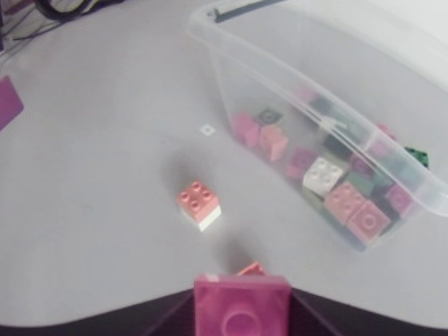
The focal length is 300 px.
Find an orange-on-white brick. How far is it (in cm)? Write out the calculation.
Pixel: (198, 202)
Edge pixels: (184, 189), (214, 219)
Apparent span = sqrt((214 - 184)^2 + (219 - 189)^2) = 42 px
Physical span: about 4.6 cm
Distance = focal length * physical span / apparent span = 300 * 4.6 / 42 = 32.9 cm
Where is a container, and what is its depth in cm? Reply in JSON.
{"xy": [367, 56], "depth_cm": 30.1}
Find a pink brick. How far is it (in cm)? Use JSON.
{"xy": [241, 323], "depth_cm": 9.6}
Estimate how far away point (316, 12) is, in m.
0.309
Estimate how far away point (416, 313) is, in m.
0.281
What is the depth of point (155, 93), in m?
0.447
